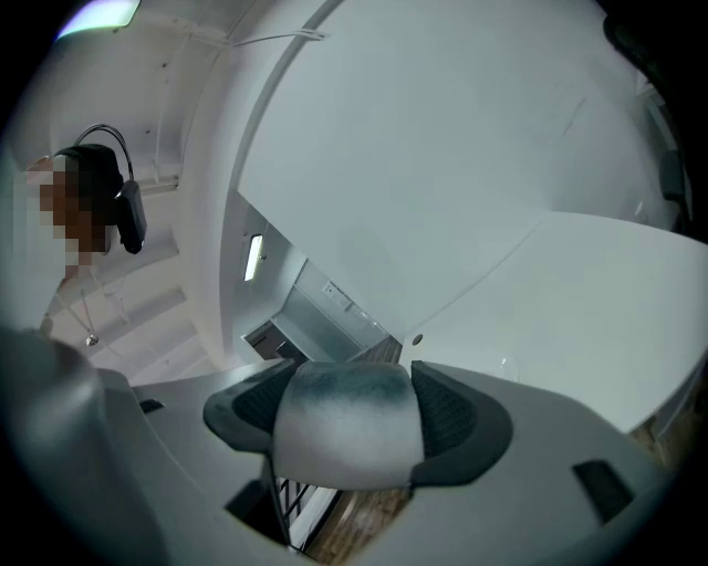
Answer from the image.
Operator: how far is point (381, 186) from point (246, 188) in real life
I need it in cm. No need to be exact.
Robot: 89
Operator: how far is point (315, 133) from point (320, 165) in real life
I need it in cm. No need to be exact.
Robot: 16
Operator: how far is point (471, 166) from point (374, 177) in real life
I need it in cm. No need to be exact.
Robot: 36
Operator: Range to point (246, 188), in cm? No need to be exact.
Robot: 90
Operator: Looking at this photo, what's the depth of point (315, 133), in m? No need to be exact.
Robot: 0.60
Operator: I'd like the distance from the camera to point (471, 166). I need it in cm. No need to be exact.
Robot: 43
